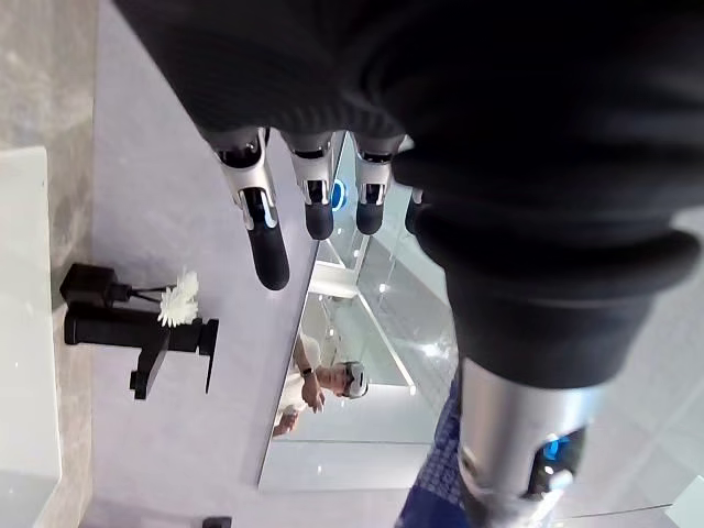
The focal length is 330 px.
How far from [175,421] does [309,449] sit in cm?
29.8

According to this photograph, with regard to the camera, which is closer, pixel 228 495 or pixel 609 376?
pixel 609 376

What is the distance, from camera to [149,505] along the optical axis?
0.716 meters

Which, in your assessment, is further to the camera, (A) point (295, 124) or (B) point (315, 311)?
(B) point (315, 311)

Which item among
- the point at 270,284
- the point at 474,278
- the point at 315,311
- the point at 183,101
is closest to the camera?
the point at 474,278

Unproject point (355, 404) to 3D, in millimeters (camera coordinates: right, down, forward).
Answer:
(-10, 295, 771)

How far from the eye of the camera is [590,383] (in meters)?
0.063

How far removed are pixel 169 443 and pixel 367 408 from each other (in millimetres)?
417

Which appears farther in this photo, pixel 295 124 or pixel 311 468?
pixel 311 468

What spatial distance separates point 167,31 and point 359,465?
956 mm

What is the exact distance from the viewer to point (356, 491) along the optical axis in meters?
0.896

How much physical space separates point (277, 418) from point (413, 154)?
0.751 meters

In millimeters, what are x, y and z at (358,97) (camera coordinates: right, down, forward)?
(0, -36, 67)

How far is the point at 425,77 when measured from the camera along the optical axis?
5.2cm

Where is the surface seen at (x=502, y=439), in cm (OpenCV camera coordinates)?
(3.1, 3.5, 7.2)

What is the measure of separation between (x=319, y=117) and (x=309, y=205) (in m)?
0.091

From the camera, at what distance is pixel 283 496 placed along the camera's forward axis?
2.697ft

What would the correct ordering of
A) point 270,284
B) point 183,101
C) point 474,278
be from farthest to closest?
1. point 270,284
2. point 183,101
3. point 474,278

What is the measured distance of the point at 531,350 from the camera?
61 millimetres

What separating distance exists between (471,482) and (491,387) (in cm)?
3.4

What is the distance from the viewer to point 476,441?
78 millimetres

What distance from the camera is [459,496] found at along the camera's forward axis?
0.363 feet

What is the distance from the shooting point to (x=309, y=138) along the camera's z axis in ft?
0.364
